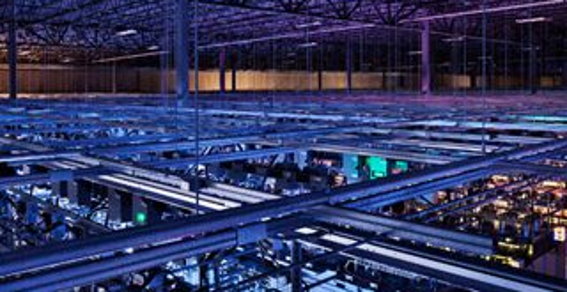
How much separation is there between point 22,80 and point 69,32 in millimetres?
10102

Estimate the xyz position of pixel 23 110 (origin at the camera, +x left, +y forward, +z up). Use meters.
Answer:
(4.38, 11.01, 0.57)

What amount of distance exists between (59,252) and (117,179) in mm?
1962

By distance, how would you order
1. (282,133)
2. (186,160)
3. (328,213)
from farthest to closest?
1. (282,133)
2. (186,160)
3. (328,213)

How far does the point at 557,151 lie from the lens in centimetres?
414

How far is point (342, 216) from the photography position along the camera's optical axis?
228 cm

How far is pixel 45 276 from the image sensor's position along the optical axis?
159cm

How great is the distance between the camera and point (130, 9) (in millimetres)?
22085

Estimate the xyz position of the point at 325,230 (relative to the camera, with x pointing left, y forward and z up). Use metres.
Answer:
(-0.16, 2.36, -0.33)

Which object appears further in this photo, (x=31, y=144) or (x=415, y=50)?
(x=415, y=50)

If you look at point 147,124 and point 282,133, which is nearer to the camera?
point 282,133

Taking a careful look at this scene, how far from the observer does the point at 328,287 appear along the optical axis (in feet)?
24.9

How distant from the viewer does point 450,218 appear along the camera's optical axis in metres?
7.82

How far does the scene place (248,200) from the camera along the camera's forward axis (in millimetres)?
2897

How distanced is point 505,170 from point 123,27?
917 inches

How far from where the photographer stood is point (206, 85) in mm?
39409

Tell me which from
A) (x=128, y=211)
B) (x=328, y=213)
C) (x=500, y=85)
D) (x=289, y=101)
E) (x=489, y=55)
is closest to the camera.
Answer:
(x=328, y=213)

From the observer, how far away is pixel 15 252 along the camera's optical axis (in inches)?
60.9

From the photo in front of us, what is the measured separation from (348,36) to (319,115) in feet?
62.0

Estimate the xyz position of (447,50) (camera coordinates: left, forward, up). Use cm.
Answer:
(-975, 3695, 563)

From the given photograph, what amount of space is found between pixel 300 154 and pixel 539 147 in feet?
19.3

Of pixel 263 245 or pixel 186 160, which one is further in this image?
pixel 263 245

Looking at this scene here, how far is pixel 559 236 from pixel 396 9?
526 inches
